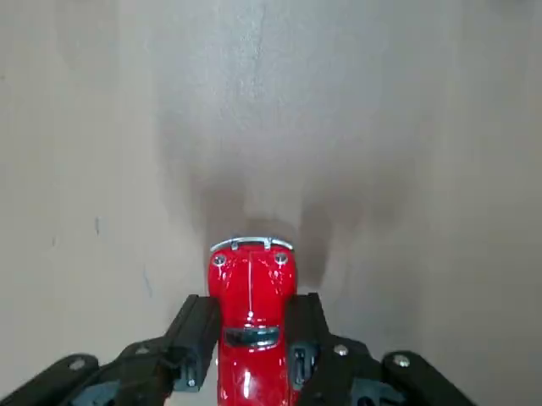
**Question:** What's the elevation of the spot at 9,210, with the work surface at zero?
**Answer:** About 0.0 centimeters

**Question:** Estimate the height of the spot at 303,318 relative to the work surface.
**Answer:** About 5.8 centimeters

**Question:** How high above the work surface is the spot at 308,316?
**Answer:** About 5.6 centimeters

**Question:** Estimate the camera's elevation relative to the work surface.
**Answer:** About 17.1 centimeters

